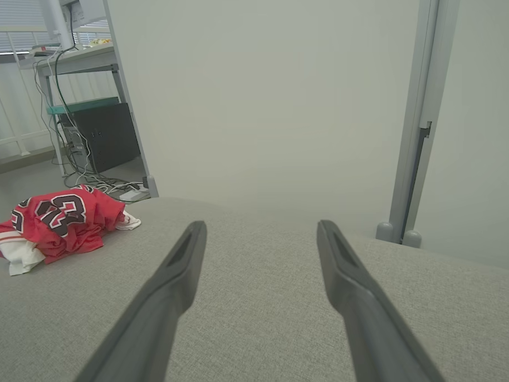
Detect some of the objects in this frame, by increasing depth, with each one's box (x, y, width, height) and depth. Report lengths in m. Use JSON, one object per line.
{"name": "white desk", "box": [20, 43, 106, 133], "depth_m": 1.245}
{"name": "white power strip", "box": [119, 187, 30, 14], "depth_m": 1.627}
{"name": "teal box", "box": [47, 97, 73, 18], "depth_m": 1.902}
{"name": "black computer tower", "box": [60, 103, 80, 70], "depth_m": 2.143}

